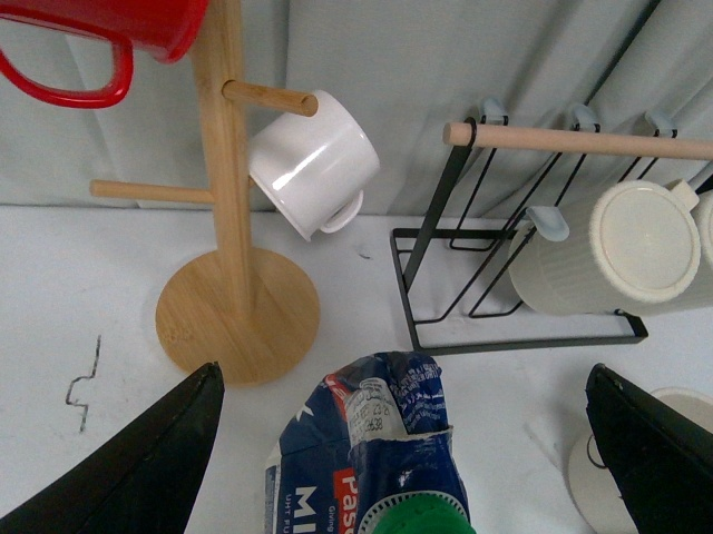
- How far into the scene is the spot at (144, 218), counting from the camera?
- ~41.0 cm
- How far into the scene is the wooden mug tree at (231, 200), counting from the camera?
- ~24.2 cm
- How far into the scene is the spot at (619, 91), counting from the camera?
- ~33.9 cm
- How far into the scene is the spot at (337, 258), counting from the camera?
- ~41.9 cm
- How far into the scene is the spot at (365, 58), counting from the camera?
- ~28.0 cm
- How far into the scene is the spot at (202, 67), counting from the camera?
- ~18.1 cm
